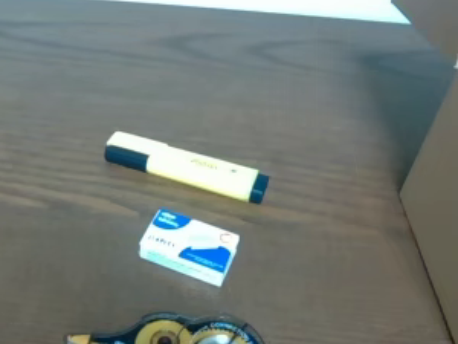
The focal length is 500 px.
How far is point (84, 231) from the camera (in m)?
0.313
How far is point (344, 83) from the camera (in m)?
0.465
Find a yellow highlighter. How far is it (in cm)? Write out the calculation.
Location: (133, 152)
Edge pixels: (106, 143), (264, 189)
Span in the image = √((264 − 106)² + (189 − 143)²) = 165 px
Real span ≈ 11.6 cm
Depth = focal length × real span ÷ span in the image = 500 × 11.6 ÷ 165 = 35.2 cm
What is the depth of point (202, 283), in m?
0.288
